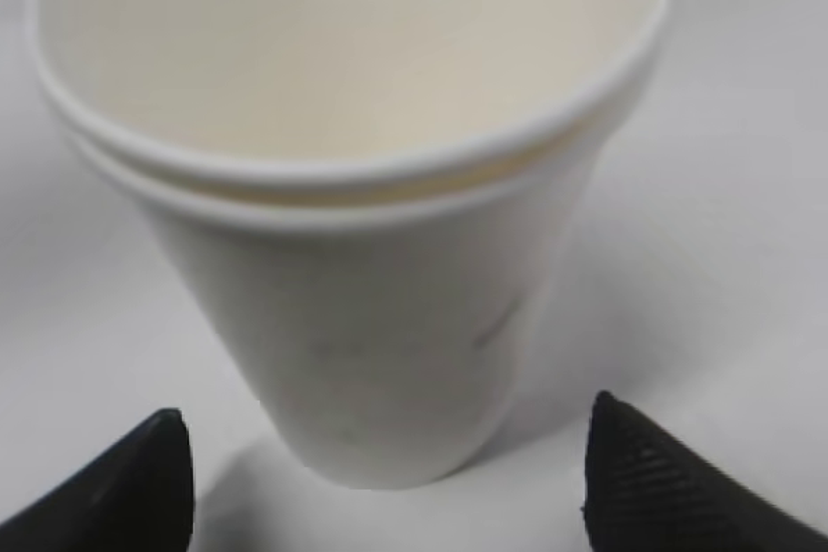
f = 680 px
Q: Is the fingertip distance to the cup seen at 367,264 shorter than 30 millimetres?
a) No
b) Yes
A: a
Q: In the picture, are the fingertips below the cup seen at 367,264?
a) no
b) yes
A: b
